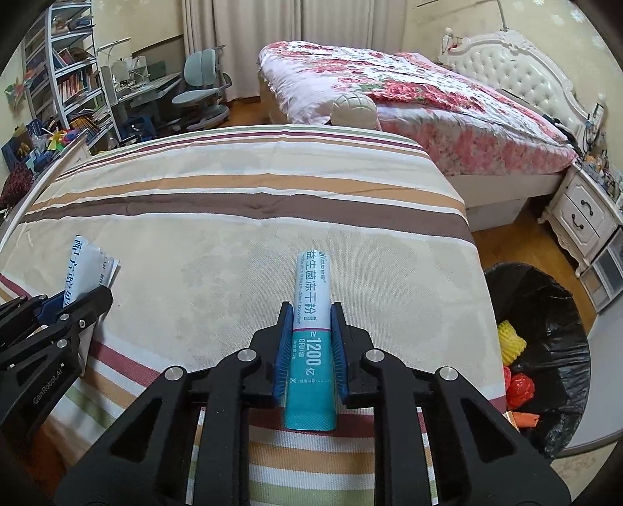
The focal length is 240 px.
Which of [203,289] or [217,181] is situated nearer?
[203,289]

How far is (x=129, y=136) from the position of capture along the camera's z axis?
4.321 ft

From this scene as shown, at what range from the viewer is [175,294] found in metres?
0.131

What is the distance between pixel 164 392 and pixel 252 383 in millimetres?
29

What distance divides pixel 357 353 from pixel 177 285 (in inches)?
4.61

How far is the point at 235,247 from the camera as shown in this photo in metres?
0.156

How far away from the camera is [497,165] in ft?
2.075

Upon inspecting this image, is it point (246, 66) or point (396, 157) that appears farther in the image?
point (246, 66)

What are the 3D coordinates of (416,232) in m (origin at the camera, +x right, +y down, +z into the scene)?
(0.078, -0.014, 0.167)

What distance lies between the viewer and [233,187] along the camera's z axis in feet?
0.659

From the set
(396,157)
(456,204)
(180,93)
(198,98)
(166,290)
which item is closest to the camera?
(166,290)

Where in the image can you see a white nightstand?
(584, 218)

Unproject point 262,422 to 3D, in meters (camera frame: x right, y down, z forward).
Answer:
(-0.023, 0.079, 0.089)

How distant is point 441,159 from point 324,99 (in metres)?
0.362

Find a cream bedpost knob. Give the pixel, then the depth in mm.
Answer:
[354, 109], 372 mm

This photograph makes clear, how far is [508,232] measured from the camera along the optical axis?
1041 millimetres

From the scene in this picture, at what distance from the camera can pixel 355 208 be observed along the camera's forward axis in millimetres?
182

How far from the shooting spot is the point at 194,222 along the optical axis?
0.172m

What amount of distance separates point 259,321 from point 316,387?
1.94 inches

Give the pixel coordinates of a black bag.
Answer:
(545,311)
